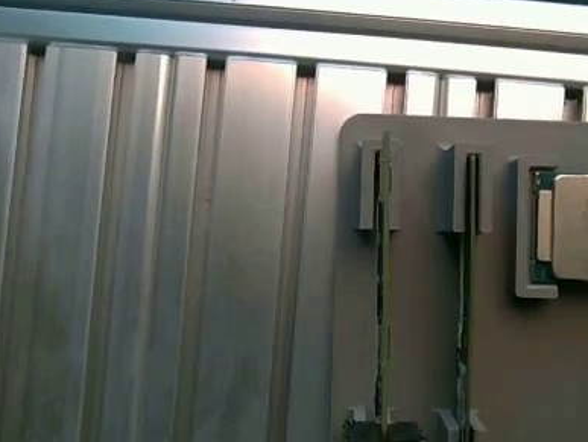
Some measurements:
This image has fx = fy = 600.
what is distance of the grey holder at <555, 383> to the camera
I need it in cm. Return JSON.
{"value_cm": 24.3}
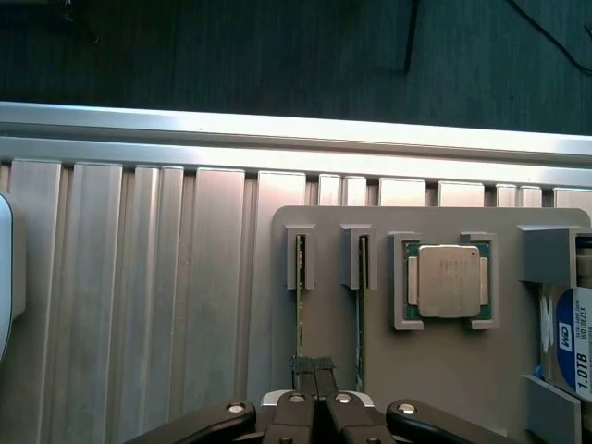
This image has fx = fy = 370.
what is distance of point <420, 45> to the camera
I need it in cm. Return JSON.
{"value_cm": 114.8}
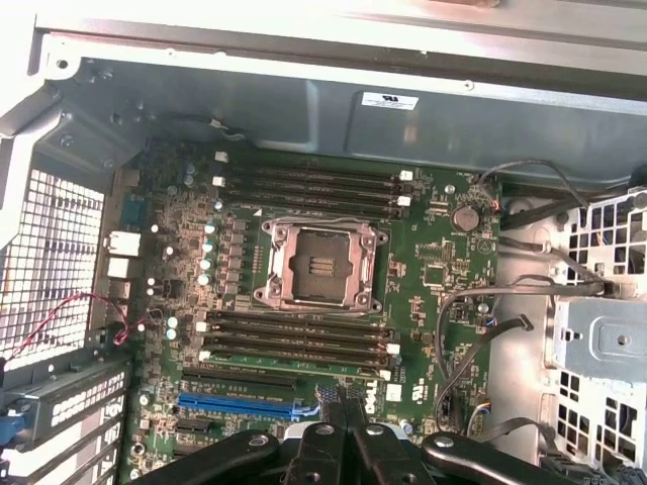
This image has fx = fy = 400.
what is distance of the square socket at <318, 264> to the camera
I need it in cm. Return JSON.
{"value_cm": 32.4}
